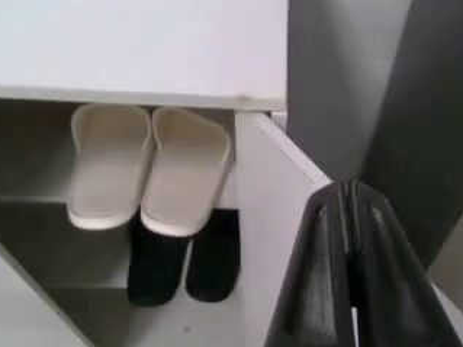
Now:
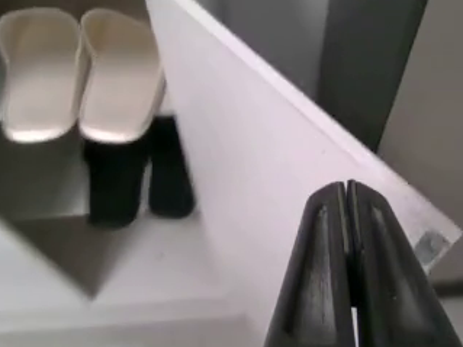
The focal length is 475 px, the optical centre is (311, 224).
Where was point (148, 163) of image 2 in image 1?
[189, 245]
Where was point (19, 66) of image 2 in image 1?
[88, 151]
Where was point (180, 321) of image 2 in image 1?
out of view
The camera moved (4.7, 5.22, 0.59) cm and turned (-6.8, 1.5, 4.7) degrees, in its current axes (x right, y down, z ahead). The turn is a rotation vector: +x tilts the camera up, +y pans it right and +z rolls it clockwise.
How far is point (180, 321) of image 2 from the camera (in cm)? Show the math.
Same point in image 1: out of view, so can't triangulate
Depth ≈ 106.2 cm
